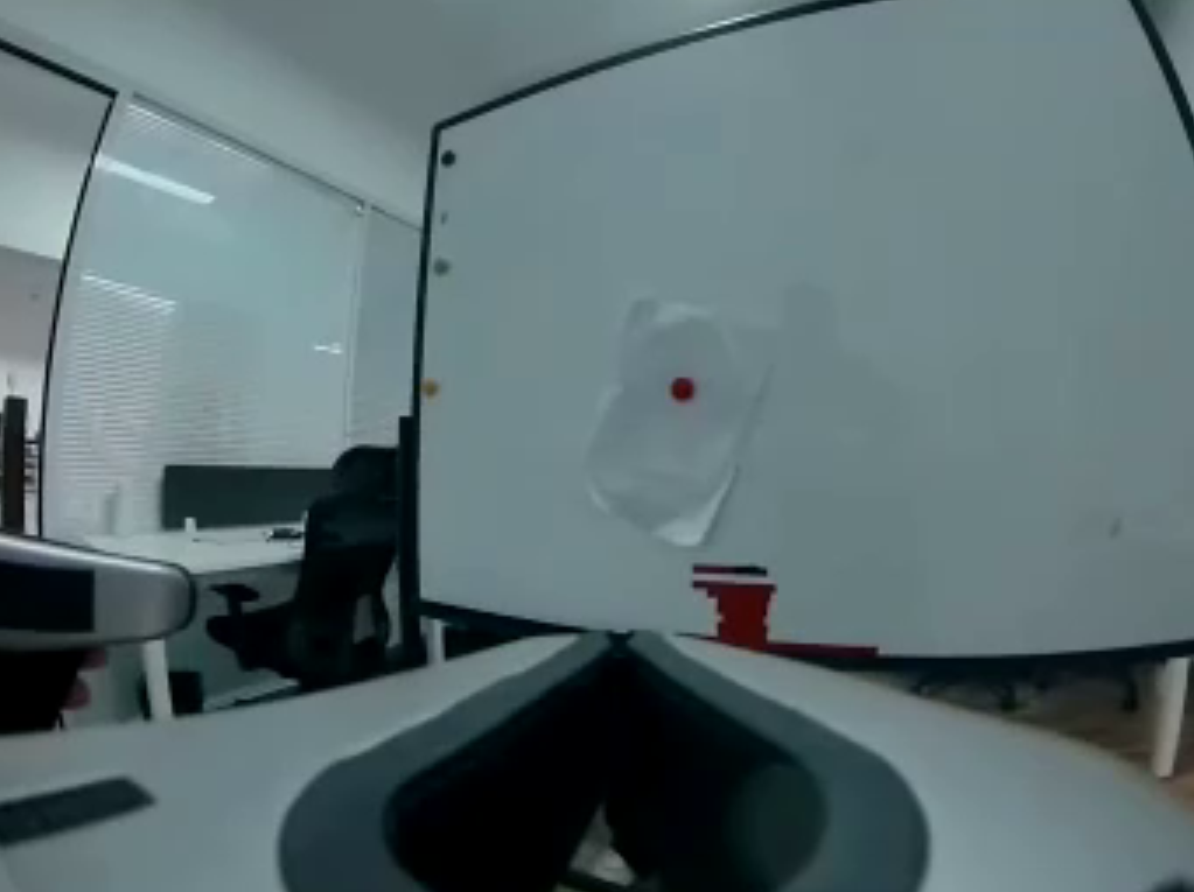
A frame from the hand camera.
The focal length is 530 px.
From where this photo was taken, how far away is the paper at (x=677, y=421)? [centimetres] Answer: Roughly 67.5 centimetres.
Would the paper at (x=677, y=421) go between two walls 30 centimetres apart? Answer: Yes.
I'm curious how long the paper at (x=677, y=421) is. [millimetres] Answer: Roughly 303 millimetres.
